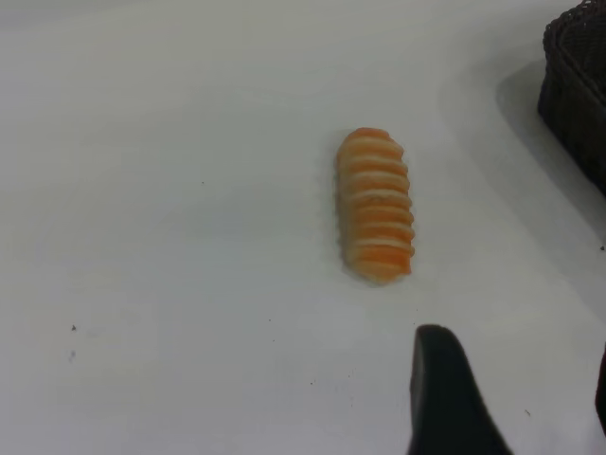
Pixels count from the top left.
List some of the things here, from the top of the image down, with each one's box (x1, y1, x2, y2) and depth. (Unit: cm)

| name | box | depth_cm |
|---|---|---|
| black mesh basket | [539, 0, 606, 194] | 54.4 |
| orange ridged bread | [336, 128, 415, 283] | 48.7 |

